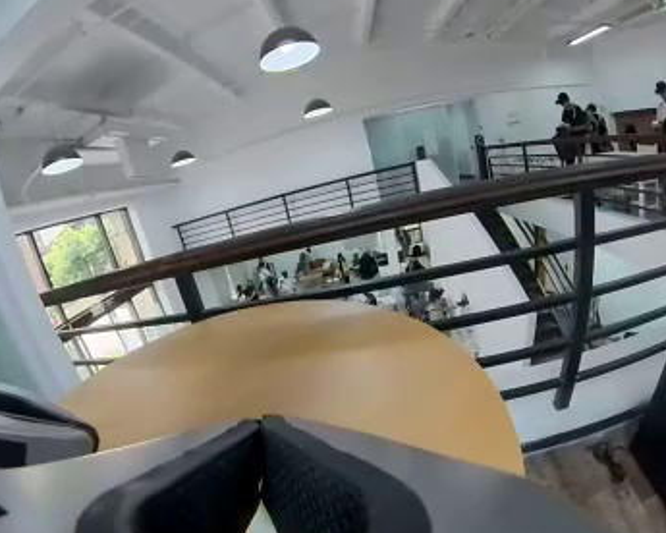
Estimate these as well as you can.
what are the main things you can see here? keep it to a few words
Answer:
round table, railing, hanging lamps, window, stairs, people
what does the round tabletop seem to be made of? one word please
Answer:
wood
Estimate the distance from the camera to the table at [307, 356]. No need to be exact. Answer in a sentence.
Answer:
The range from the camera to the table at [307, 356] is 0.6 metres.
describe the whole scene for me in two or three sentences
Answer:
the camera looks out from an upper level over a railing into a bright, open indoor space with white walls and dome-shaped hanging lamps. a round tan table sits right by the railing, with dark gripper fingers in front of it. people are busy on the floor below, and a few more stand on the upper level at the right.
